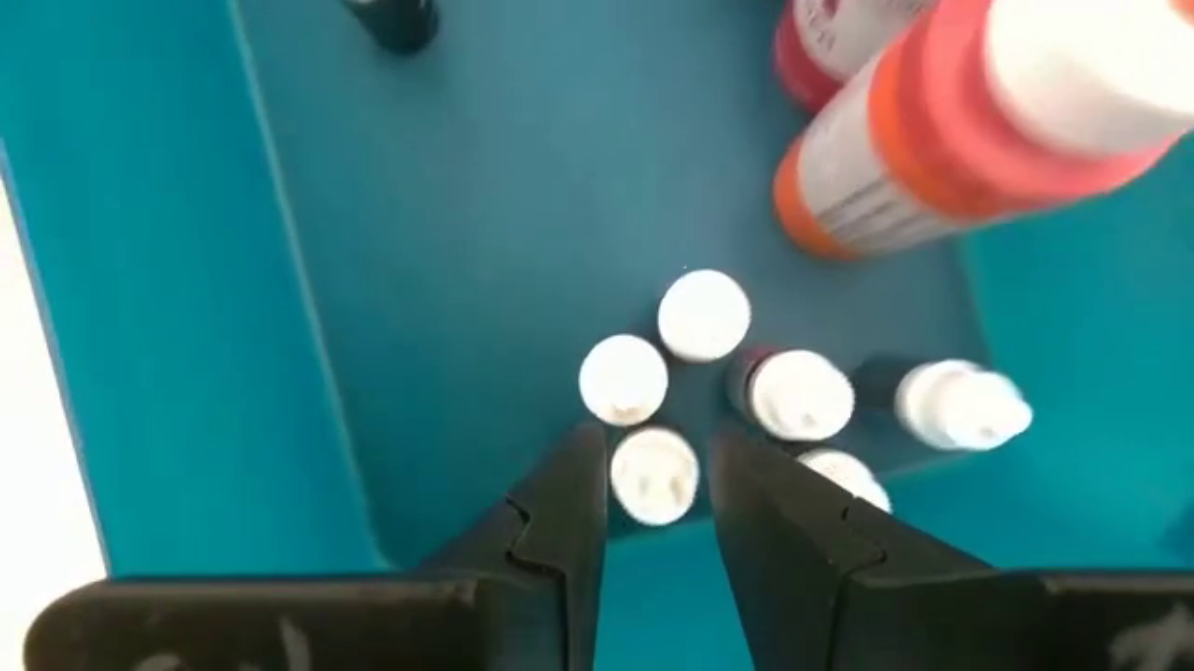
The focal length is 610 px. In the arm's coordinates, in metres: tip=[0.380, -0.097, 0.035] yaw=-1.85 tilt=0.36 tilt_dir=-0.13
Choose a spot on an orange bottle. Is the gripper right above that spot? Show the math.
Orange bottle: at (954, 131)
Going straight down, the gripper lands at: (656, 438)
Gap right in the image ≈ 0.038 m
Gap up in the image ≈ 0.046 m
Image right, in the arm's axes = (cos(yaw), sin(yaw)) = (cos(-1.85), sin(-1.85)) = (-0.276, -0.961)
Image up, in the arm's axes = (-sin(yaw), cos(yaw)) = (0.961, -0.276)
Move = gap right * image right + gap up * image up = 0.038 * (-0.276, -0.961) + 0.046 * (0.961, -0.276) = (0.034, -0.049) m
Target = tip + move = (0.380, -0.097) + (0.034, -0.049) = (0.414, -0.146) m
Length of the move = sqrt(0.034^2 + (-0.049)^2) = 0.060 m
Lined up (within 0.02 m)? 0.060 >= 0.02, so no
